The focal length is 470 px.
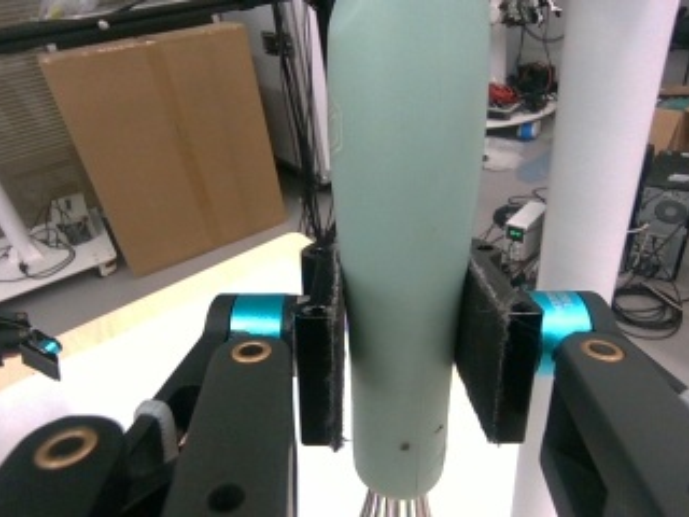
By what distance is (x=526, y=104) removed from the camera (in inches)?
112.15

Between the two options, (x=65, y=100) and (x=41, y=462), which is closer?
(x=41, y=462)

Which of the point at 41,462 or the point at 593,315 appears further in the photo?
the point at 593,315

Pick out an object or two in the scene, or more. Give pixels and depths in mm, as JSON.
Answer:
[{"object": "handle", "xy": [405, 216], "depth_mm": 82}]

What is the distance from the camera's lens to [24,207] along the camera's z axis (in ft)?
7.75

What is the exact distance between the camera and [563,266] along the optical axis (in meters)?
0.12

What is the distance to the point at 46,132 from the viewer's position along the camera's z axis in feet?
7.53

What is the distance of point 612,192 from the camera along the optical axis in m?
0.11

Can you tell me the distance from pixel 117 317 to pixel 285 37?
961mm

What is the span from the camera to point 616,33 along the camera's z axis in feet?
0.30

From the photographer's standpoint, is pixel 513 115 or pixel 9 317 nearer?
pixel 9 317

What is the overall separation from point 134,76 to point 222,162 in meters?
0.47

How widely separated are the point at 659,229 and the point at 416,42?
1723 millimetres

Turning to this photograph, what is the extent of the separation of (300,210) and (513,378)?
7.548ft

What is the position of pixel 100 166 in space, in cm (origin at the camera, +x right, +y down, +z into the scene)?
(-93.0, -34.8, 178.0)

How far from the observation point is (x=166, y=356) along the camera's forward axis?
2.006 ft

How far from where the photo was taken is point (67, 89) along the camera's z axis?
1.62 m

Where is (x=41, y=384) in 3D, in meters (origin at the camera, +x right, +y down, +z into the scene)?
(-0.388, 0.162, 0.599)
